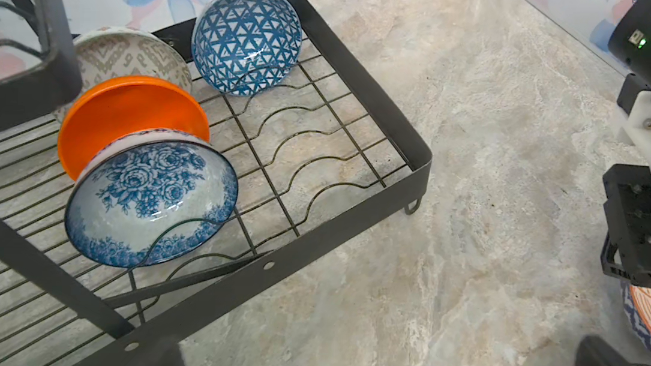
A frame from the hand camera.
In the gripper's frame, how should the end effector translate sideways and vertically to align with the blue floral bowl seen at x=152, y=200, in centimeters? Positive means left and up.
(19.5, -12.3)
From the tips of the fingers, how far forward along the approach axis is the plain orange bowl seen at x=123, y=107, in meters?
0.244
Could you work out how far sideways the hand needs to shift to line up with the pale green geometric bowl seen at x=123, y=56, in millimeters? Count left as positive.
221
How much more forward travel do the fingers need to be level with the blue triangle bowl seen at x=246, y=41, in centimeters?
36.0
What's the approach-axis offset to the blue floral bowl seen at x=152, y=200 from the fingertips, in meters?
0.231
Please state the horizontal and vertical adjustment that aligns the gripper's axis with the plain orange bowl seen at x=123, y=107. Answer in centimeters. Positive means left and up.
(20.6, -4.6)
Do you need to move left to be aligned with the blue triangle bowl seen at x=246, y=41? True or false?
true
